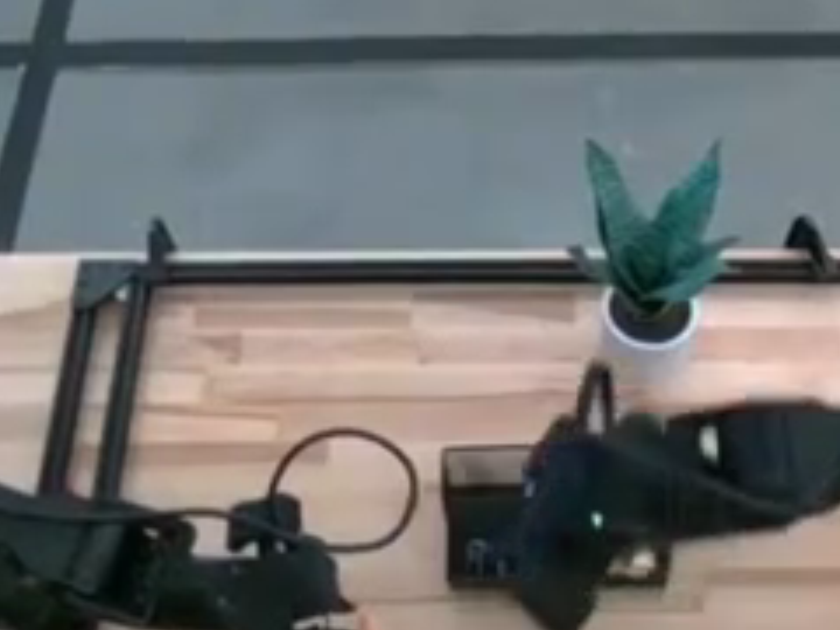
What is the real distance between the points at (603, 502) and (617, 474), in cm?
2.0
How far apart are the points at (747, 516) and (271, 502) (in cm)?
41.9
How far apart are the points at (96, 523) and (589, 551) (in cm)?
34.2
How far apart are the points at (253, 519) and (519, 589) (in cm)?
26.9
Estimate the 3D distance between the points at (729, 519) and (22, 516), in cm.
46.4
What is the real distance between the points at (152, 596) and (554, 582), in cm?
27.6
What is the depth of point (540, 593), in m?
0.76
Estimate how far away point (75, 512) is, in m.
0.76
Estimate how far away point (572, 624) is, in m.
0.77
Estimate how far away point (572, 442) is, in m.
0.69
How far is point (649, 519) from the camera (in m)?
0.70
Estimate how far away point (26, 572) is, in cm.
73.5
